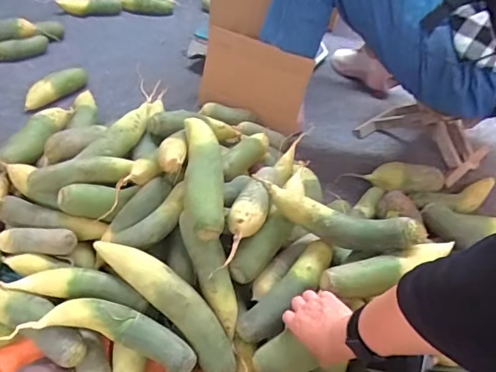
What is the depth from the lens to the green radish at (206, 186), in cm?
77.4
